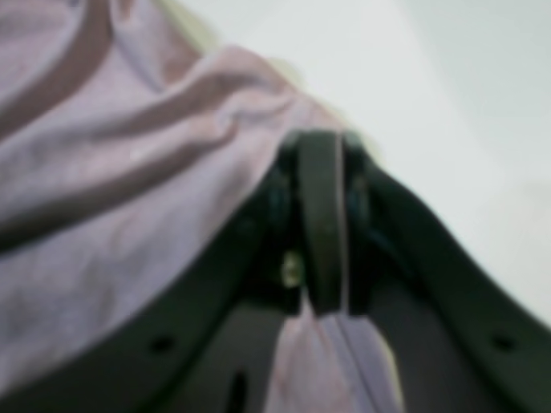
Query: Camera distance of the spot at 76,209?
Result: The spot at 76,209 sits about 0.19 m away.
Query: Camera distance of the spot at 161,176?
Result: The spot at 161,176 sits about 0.19 m away.
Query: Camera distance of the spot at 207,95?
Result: The spot at 207,95 sits about 0.18 m away.
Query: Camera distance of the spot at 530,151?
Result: The spot at 530,151 sits about 0.17 m away.
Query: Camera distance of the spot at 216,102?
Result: The spot at 216,102 sits about 0.18 m away.
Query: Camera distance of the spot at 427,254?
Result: The spot at 427,254 sits about 0.07 m away.
